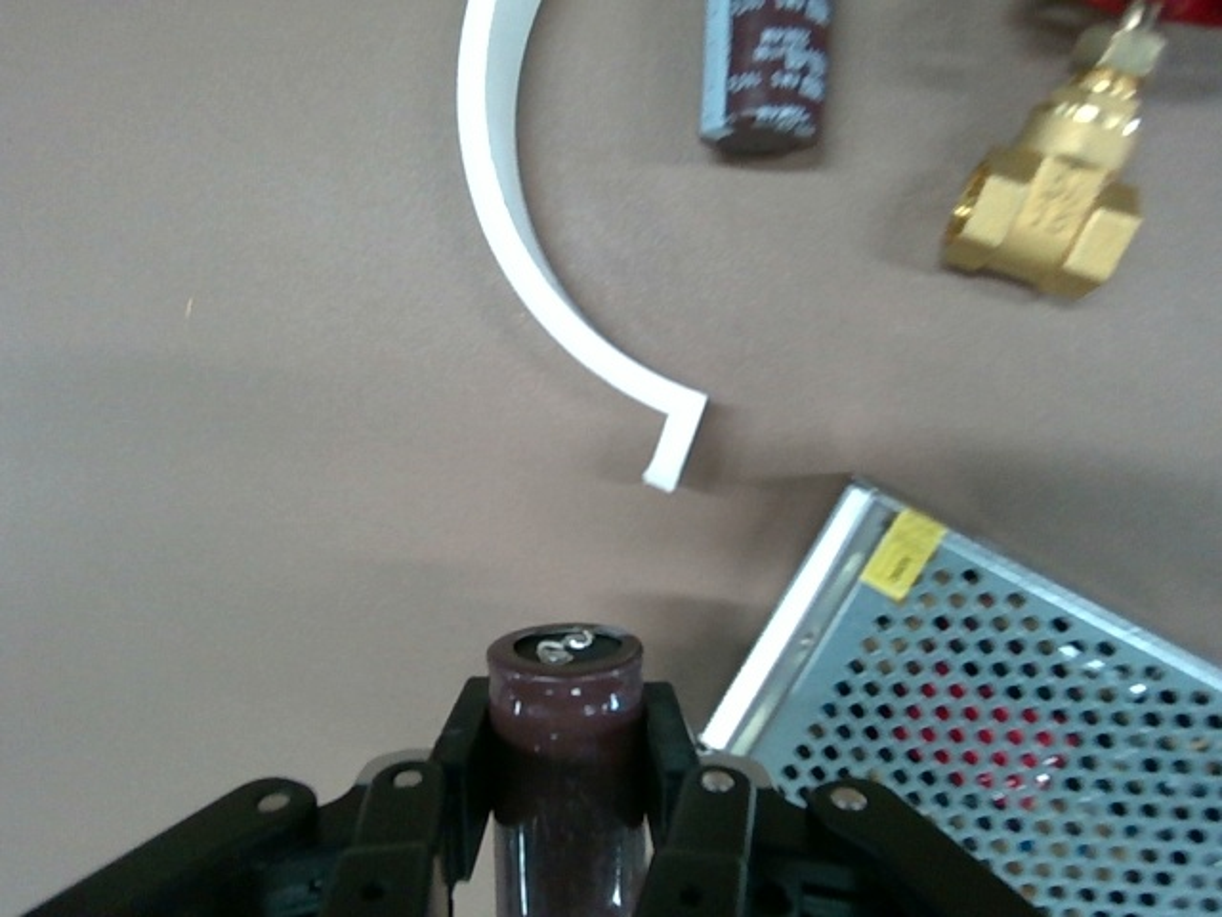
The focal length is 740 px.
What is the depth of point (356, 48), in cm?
20.6
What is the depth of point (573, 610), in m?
0.218
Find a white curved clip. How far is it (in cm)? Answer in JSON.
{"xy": [493, 167], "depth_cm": 18.2}
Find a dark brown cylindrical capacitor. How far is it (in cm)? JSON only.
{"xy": [766, 46], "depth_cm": 16.3}
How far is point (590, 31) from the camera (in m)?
0.196
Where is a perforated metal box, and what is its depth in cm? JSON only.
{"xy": [1051, 730], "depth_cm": 16.3}
